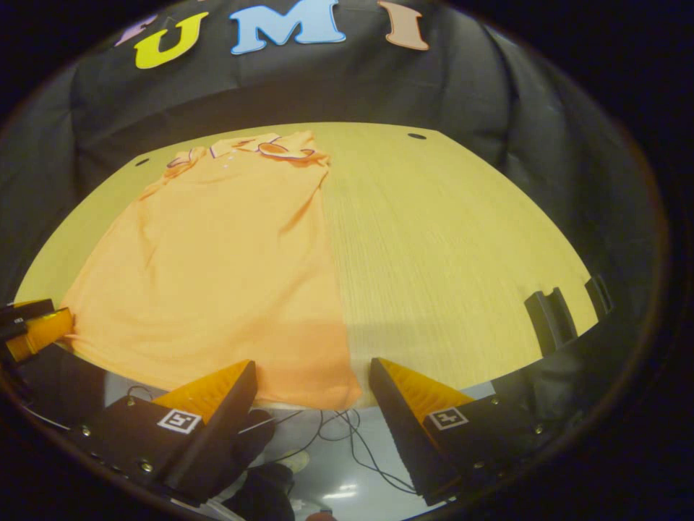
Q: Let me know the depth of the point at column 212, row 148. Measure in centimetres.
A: about 42.5 cm
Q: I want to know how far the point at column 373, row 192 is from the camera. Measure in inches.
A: about 11.9 in
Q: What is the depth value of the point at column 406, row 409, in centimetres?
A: about 8.4 cm
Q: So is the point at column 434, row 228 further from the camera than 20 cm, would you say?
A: yes
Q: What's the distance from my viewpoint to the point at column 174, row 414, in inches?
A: about 2.0 in
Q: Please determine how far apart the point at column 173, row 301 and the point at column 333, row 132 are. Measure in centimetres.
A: about 57.4 cm
